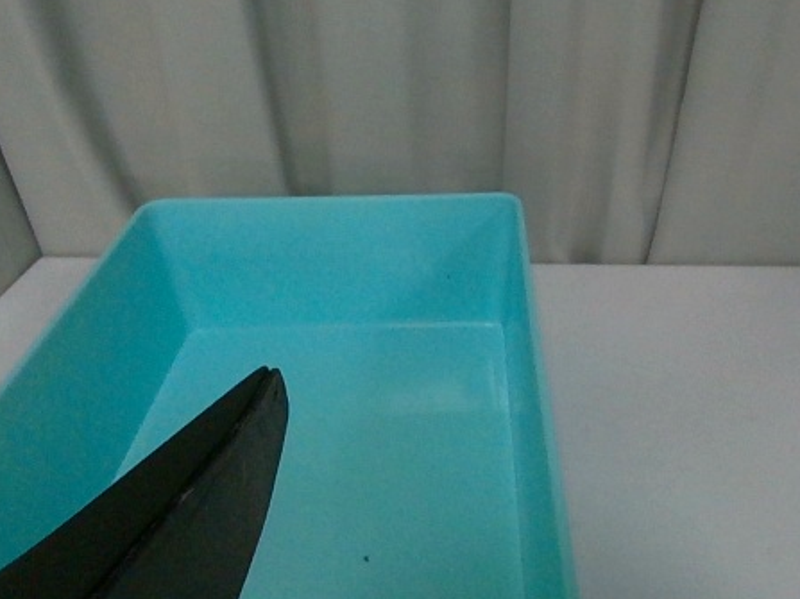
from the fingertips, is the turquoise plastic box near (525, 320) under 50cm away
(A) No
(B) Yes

B

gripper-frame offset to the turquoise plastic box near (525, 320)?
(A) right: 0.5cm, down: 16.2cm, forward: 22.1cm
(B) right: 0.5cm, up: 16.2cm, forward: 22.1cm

A

